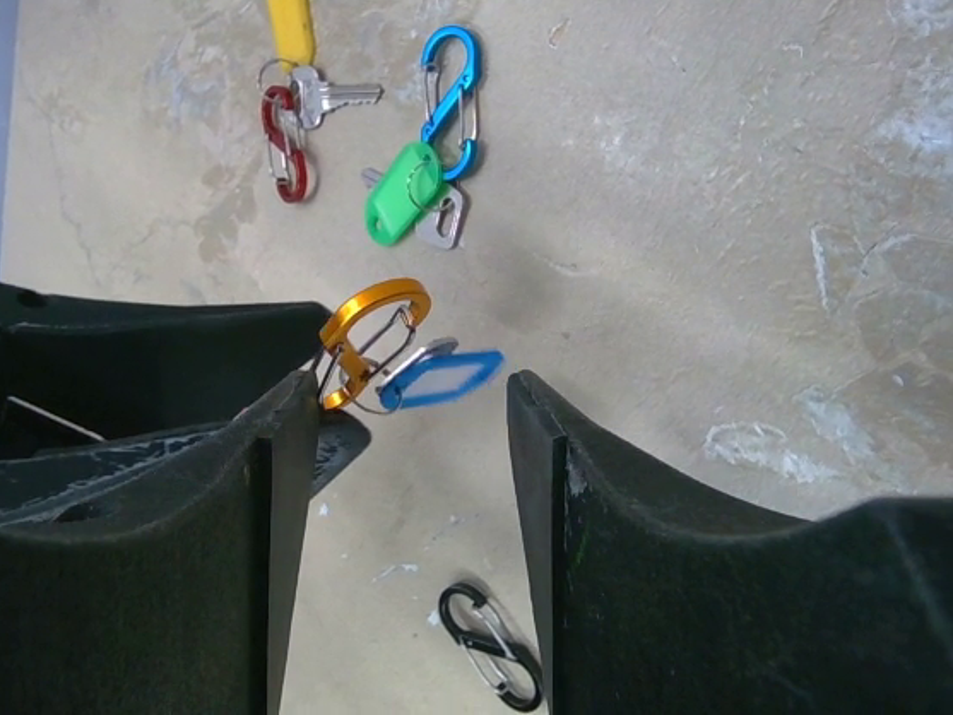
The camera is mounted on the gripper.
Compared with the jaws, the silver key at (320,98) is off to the left.
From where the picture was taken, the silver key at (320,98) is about 275 mm away.
